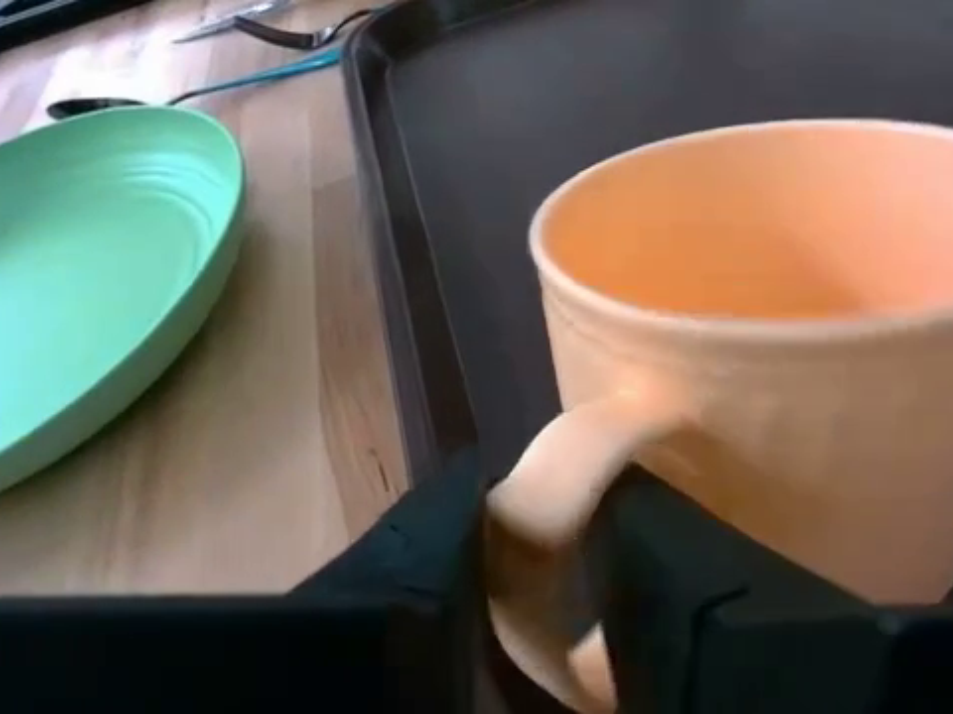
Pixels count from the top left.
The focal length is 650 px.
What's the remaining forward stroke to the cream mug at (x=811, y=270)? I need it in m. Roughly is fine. Estimated 0.05 m.
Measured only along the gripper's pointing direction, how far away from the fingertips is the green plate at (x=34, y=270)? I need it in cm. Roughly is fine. 24 cm.
